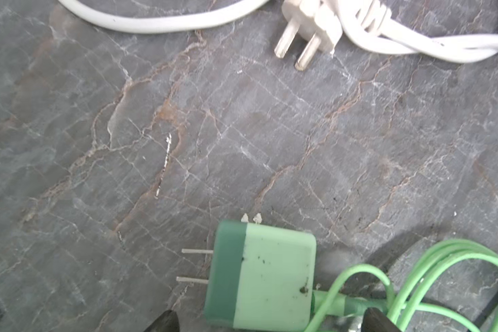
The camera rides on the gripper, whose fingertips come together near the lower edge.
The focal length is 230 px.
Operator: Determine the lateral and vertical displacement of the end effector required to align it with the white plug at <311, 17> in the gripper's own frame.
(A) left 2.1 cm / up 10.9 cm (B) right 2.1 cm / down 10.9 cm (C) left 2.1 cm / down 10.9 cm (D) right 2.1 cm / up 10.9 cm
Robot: D
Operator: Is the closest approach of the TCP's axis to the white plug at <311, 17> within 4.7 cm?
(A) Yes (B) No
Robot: B
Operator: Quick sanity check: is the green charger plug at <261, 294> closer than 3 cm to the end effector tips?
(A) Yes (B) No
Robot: A
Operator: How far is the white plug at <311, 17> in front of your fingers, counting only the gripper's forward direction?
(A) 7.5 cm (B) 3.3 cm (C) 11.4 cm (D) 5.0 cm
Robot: A
